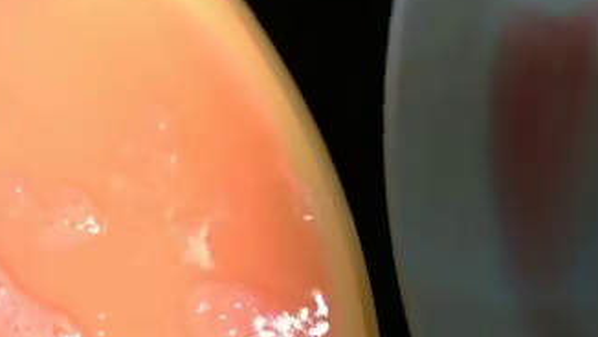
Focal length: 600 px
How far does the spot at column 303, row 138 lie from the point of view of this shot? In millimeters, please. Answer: The spot at column 303, row 138 sits about 96 mm away.
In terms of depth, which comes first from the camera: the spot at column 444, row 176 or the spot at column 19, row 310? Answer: The spot at column 444, row 176, I think.
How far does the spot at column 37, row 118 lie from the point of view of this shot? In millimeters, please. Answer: Roughly 113 mm from the viewpoint.
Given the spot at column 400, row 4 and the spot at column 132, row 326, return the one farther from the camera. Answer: The spot at column 132, row 326 sits farther back.
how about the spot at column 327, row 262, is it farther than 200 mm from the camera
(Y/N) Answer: N
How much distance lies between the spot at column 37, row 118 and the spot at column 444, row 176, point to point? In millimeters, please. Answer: Around 73 mm, point to point.
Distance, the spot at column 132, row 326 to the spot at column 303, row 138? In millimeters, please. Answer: Best guess: 48 mm.
